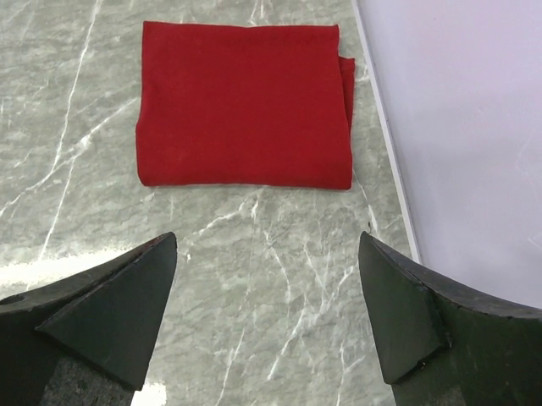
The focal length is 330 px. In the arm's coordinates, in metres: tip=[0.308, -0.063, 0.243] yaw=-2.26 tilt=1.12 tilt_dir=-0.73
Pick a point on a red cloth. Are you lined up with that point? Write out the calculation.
Red cloth: at (246, 105)
Where the gripper would land if lowered straight down: (258, 268)
Gap right in the picture: about -0.019 m
Gap up in the picture: about 0.188 m
Picture right, in the arm's axes = (cos(yaw), sin(yaw)) = (cos(-2.26), sin(-2.26)) = (-0.636, -0.772)
Picture up, in the arm's axes = (-sin(yaw), cos(yaw)) = (0.772, -0.636)
Move = gap right * picture right + gap up * picture up = -0.019 * (-0.636, -0.772) + 0.188 * (0.772, -0.636) = (0.157, -0.105) m
New position = tip + move = (0.308, -0.063) + (0.157, -0.105) = (0.465, -0.168) m
Length of the move = sqrt(0.157^2 + (-0.105)^2) = 0.189 m
Lined up (within 0.02 m)? 0.189 >= 0.02, so no
